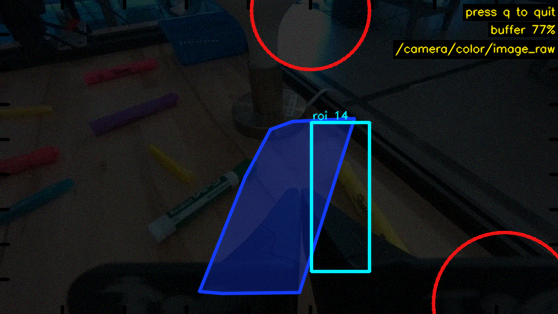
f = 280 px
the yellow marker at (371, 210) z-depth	24.7 centimetres
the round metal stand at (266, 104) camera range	35.1 centimetres
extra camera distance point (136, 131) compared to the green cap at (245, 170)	7.8 centimetres
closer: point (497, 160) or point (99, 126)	point (99, 126)
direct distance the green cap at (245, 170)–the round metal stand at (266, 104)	10.0 centimetres
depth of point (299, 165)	31.5 centimetres
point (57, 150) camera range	32.7 centimetres
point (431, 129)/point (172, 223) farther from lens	point (431, 129)
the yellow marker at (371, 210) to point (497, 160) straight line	176.3 centimetres
